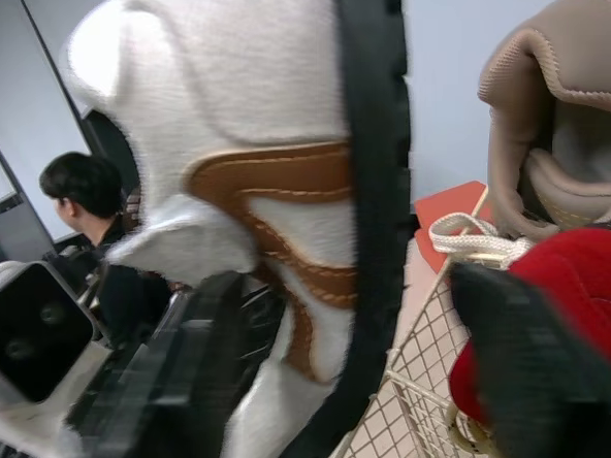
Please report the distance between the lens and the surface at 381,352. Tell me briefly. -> Estimated at 0.105 m.
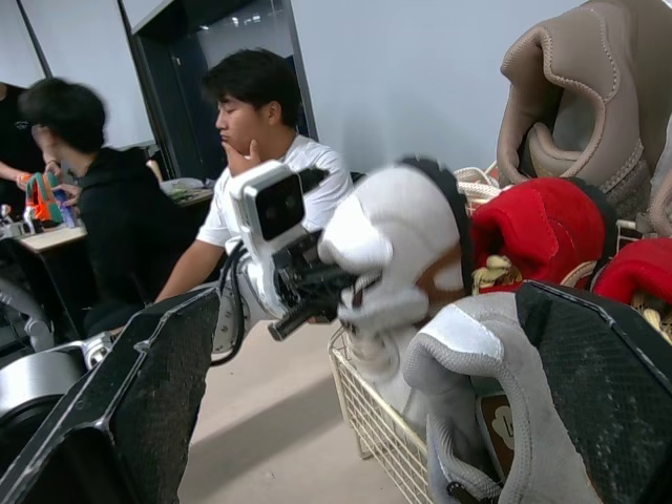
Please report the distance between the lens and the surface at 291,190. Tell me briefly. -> Estimated at 0.284 m.
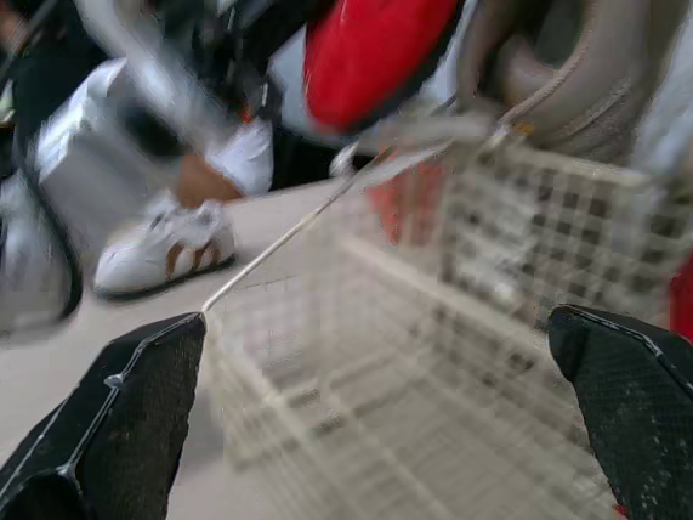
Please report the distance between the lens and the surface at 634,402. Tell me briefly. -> Estimated at 0.074 m.
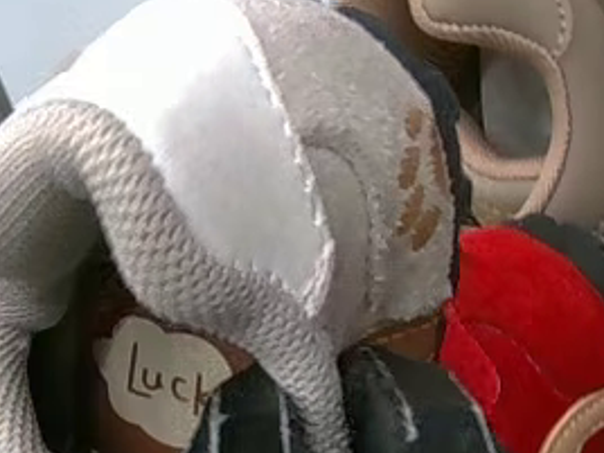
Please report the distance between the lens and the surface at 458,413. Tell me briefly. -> Estimated at 0.081 m.
